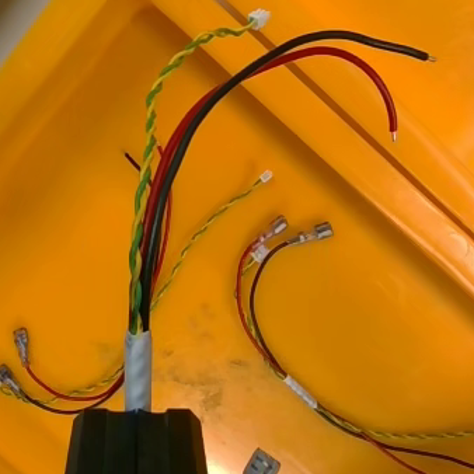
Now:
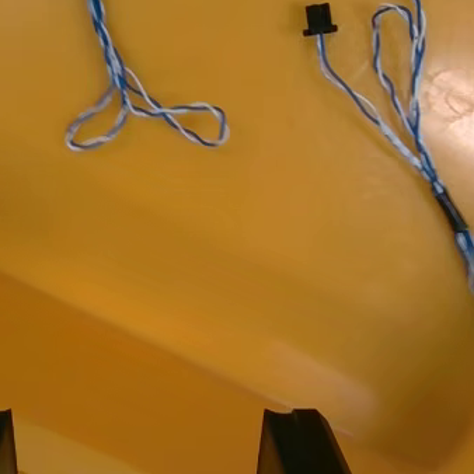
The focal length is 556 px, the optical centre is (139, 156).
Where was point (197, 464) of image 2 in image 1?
out of view
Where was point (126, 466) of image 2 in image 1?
out of view
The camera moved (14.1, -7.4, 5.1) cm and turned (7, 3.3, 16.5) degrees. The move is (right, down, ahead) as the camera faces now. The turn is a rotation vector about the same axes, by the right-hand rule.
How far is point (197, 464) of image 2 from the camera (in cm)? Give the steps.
Match in image 1: out of view, so can't triangulate
Estimated depth ≈ 16.6 cm
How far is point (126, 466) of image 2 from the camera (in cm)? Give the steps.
Match in image 1: out of view, so can't triangulate
Estimated depth ≈ 15.3 cm
